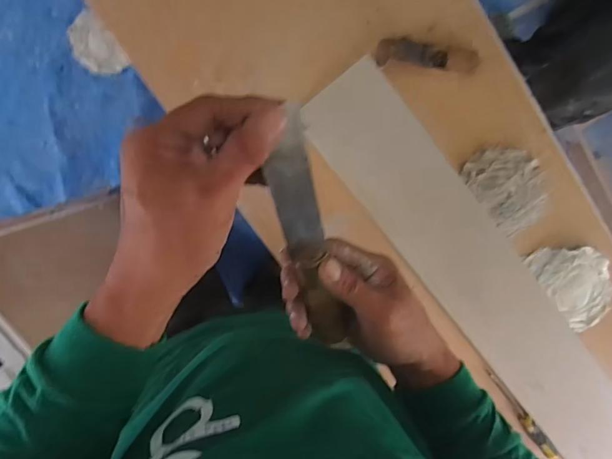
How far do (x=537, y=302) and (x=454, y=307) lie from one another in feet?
0.582

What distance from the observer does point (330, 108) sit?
0.762 meters

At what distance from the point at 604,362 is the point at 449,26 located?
35.97 inches

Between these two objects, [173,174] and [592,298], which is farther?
[592,298]

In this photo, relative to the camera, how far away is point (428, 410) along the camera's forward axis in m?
0.380

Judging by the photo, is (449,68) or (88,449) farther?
(449,68)

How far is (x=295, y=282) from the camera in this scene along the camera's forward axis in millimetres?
353

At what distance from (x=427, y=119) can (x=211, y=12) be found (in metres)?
0.463

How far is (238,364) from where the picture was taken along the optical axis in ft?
1.149

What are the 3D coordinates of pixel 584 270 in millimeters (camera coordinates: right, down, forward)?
(587, 86, 872)

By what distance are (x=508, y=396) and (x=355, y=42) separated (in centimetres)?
79.8

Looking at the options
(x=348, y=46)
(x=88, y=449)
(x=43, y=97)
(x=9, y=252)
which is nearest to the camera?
(x=88, y=449)

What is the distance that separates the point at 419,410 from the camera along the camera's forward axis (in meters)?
0.384

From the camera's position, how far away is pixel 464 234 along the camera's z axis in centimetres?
83.2

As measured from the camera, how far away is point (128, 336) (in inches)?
10.04

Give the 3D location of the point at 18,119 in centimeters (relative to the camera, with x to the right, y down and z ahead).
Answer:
(-89.9, -34.4, 129.4)

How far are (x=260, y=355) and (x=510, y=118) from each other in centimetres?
74.6

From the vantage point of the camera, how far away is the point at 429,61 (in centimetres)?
76.6

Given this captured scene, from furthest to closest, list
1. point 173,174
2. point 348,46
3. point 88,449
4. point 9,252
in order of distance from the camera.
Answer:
point 9,252
point 348,46
point 88,449
point 173,174

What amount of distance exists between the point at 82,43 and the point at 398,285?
1349 millimetres

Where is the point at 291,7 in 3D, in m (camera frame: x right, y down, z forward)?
(-0.025, -0.393, 0.733)

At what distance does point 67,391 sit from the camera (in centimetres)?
24.2

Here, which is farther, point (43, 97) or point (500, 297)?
point (43, 97)
